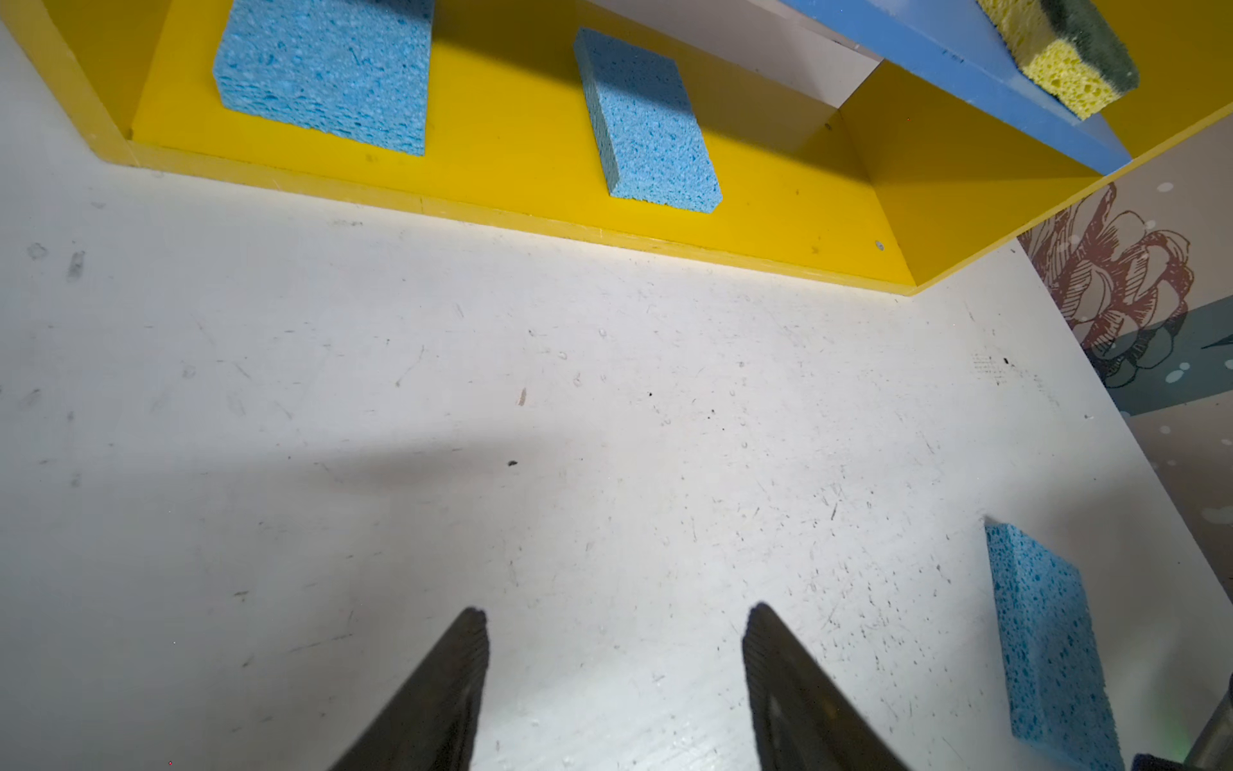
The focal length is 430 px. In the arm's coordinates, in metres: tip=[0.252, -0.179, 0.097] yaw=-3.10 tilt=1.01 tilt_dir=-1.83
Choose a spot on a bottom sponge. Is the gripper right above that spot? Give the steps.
Bottom sponge: at (1055, 681)
Where the gripper would land: (518, 619)
Gap right in the picture ≈ 0.320 m
Gap up in the picture ≈ -0.033 m
Picture right, in the arm's axes = (cos(yaw), sin(yaw)) = (cos(-3.10), sin(-3.10)) = (-0.999, -0.042)
Picture up, in the arm's axes = (-sin(yaw), cos(yaw)) = (0.042, -0.999)
Move = gap right · picture right + gap up · picture up = 0.320 · (-0.999, -0.042) + (-0.033) · (0.042, -0.999) = (-0.321, 0.020) m
Goal = tip + move = (0.252, -0.179) + (-0.321, 0.020) = (-0.069, -0.159) m
Length of the move = √((-0.321)² + 0.020²) = 0.322 m
Lined up (within 0.02 m)? 0.322 ≥ 0.02, so no
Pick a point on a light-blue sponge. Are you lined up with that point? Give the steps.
Light-blue sponge: at (323, 65)
Where the gripper would land: (518, 619)
Gap right in the picture ≈ -0.112 m
Gap up in the picture ≈ 0.199 m
Picture right, in the arm's axes = (cos(yaw), sin(yaw)) = (cos(-3.10), sin(-3.10)) = (-0.999, -0.042)
Picture up, in the arm's axes = (-sin(yaw), cos(yaw)) = (0.042, -0.999)
Move = gap right · picture right + gap up · picture up = -0.112 · (-0.999, -0.042) + 0.199 · (0.042, -0.999) = (0.120, -0.194) m
Goal = tip + move = (0.252, -0.179) + (0.120, -0.194) = (0.372, -0.373) m
Length of the move = √(0.120² + (-0.194)²) = 0.228 m
Lined up (within 0.02 m)? 0.228 ≥ 0.02, so no
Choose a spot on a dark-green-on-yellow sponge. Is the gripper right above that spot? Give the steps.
Dark-green-on-yellow sponge: at (1072, 57)
Where the gripper would land: (518, 619)
Gap right in the picture ≈ 0.210 m
Gap up in the picture ≈ 0.225 m
Picture right, in the arm's axes = (cos(yaw), sin(yaw)) = (cos(-3.10), sin(-3.10)) = (-0.999, -0.042)
Picture up, in the arm's axes = (-sin(yaw), cos(yaw)) = (0.042, -0.999)
Move = gap right · picture right + gap up · picture up = 0.210 · (-0.999, -0.042) + 0.225 · (0.042, -0.999) = (-0.200, -0.234) m
Goal = tip + move = (0.252, -0.179) + (-0.200, -0.234) = (0.052, -0.413) m
Length of the move = √((-0.200)² + (-0.234)²) = 0.308 m
Lined up (within 0.02 m)? 0.308 ≥ 0.02, so no
